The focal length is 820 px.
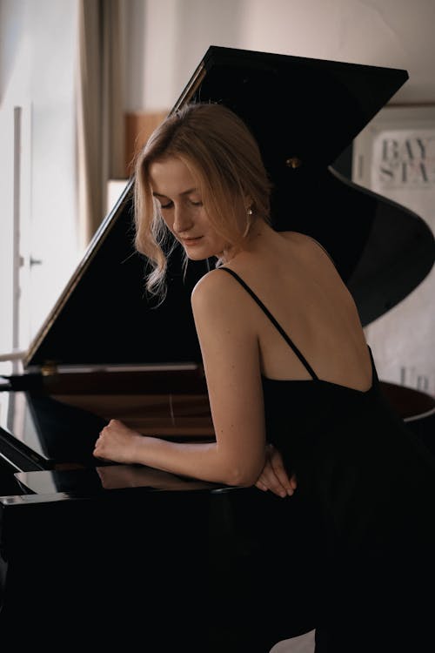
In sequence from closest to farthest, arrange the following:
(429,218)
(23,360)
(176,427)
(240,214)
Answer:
(240,214)
(176,427)
(23,360)
(429,218)

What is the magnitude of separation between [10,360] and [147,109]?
364 cm

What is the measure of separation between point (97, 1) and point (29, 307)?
7.68ft

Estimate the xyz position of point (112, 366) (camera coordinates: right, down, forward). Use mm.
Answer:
(-375, 145, 2947)

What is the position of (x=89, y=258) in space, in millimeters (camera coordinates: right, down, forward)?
(-357, -190, 2291)

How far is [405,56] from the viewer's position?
5816 mm

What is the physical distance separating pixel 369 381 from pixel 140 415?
3.69 feet

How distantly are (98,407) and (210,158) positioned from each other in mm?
1371

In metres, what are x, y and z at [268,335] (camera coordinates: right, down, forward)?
(0.08, 0.02, 1.36)

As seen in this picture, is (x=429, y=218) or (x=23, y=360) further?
(x=429, y=218)

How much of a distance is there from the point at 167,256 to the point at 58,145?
416cm

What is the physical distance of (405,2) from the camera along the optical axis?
228 inches

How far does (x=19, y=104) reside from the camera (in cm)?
567

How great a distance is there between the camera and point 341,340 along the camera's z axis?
4.66ft

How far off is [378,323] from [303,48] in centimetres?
206

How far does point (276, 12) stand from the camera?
19.7 feet

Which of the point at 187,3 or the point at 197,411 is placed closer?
the point at 197,411

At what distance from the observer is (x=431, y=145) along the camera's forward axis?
5785 mm

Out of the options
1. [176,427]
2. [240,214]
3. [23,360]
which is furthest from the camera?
[23,360]

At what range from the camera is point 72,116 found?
5.98 m

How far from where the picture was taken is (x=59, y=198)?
6086 mm

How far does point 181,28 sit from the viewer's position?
6188 millimetres

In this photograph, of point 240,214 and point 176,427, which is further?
point 176,427
